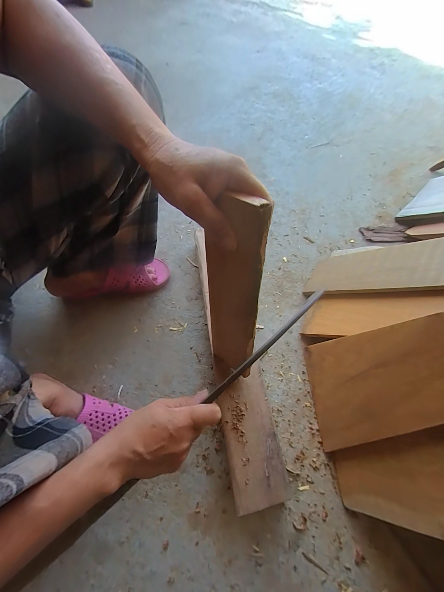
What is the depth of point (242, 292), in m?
0.307
